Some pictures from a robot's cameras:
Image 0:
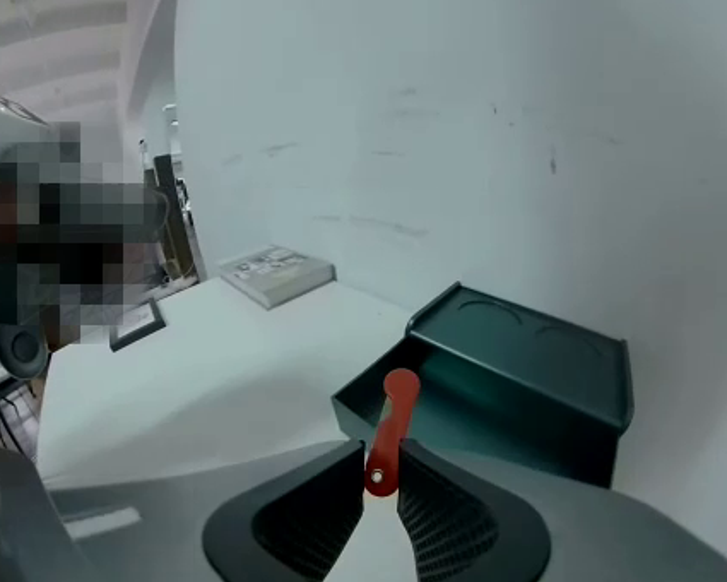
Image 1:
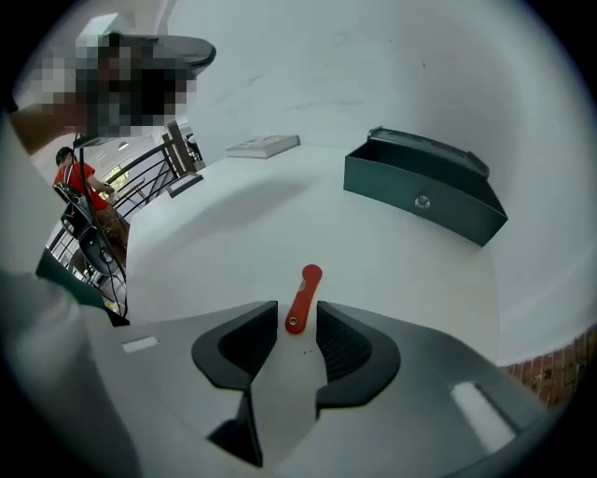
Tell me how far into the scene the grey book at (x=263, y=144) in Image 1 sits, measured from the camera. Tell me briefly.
405mm from the camera.
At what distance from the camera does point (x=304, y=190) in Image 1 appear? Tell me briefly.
Maybe 242mm.
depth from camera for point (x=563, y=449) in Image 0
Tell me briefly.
About 187mm from the camera.
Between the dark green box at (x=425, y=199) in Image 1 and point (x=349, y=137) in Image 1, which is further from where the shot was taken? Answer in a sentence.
That would be point (x=349, y=137) in Image 1.
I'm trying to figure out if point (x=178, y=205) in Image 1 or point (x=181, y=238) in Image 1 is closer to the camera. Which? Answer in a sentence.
Point (x=181, y=238) in Image 1 sits closer.
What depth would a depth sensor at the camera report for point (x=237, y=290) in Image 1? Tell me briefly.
133mm from the camera.
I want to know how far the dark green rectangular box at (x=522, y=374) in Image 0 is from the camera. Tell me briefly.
216mm from the camera.
